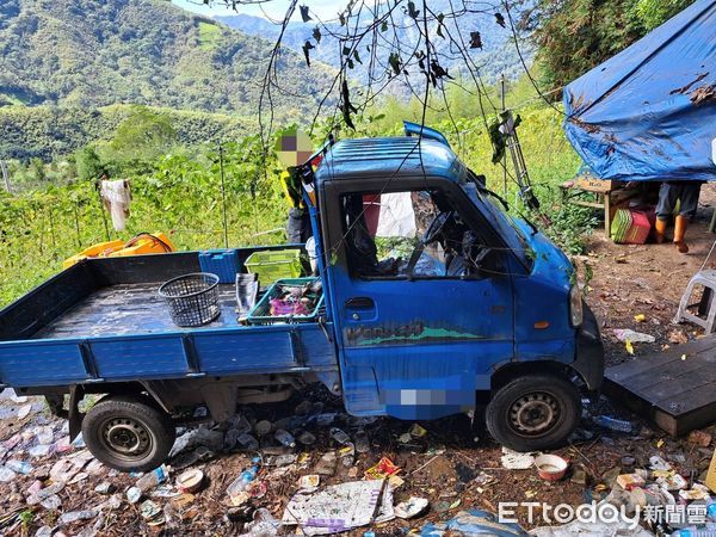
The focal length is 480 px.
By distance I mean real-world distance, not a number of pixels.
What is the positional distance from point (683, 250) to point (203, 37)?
200 ft

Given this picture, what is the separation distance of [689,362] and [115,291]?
5178 mm

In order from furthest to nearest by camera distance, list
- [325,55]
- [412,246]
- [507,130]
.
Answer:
[412,246], [507,130], [325,55]

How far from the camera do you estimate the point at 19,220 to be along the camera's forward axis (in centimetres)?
866

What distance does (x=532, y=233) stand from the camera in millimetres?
3559

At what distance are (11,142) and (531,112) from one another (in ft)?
138

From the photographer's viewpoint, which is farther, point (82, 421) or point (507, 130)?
point (82, 421)

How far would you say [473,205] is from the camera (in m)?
3.04

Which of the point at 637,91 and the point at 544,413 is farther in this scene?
the point at 637,91

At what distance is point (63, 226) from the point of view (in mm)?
8789

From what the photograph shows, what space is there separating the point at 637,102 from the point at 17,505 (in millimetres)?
6393

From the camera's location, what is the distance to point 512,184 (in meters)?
9.60

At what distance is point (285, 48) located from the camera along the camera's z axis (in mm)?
2037

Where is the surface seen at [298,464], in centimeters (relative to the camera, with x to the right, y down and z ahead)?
(-43, 144, 354)

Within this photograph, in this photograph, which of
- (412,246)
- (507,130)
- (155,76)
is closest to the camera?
(507,130)

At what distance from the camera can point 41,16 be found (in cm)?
6712

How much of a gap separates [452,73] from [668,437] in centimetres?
314

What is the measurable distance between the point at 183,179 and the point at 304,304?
295 inches

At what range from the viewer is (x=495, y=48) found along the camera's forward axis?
991 cm

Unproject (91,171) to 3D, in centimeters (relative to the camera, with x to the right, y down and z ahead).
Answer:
(-718, -262, 1301)

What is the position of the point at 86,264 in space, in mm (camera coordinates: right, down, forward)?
(-2602, -40, 4633)

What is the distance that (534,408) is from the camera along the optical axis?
11.1 ft
